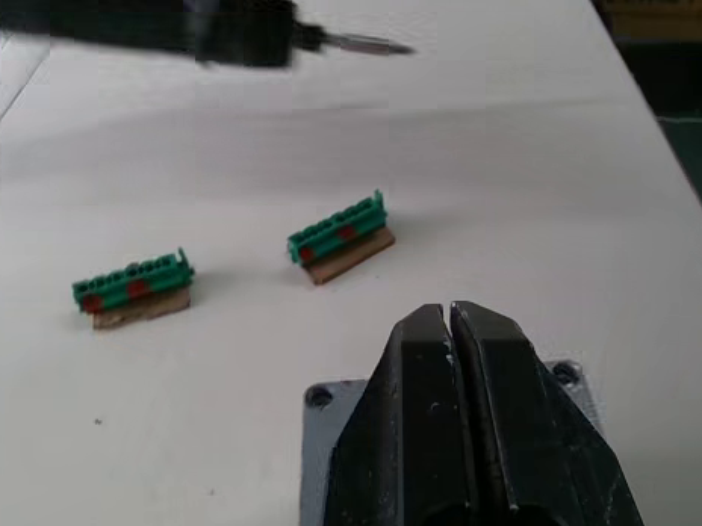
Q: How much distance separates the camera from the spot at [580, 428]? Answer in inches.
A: 2.6
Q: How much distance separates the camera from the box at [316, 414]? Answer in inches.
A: 6.2
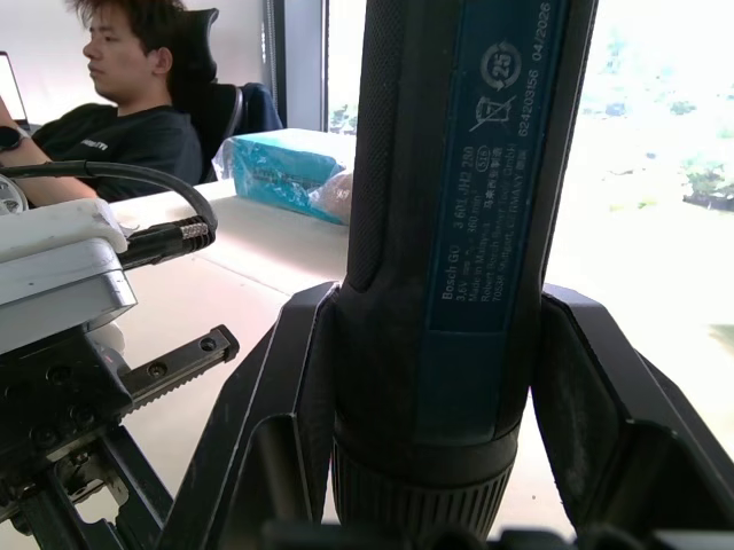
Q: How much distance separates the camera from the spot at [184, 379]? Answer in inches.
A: 6.3
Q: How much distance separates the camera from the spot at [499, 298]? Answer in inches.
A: 2.8
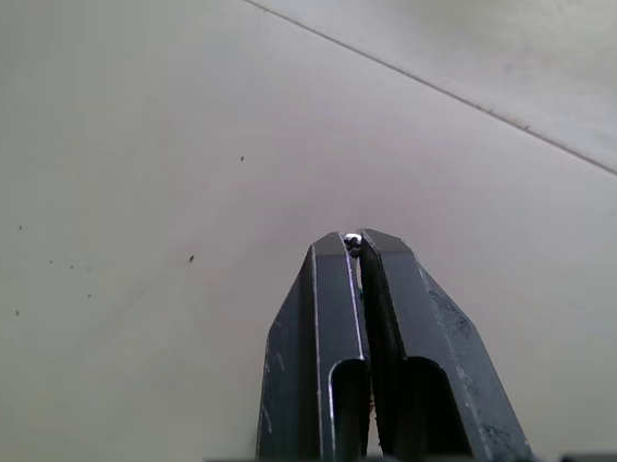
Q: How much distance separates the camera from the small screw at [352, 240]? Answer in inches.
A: 3.4
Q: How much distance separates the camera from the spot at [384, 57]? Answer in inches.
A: 7.6
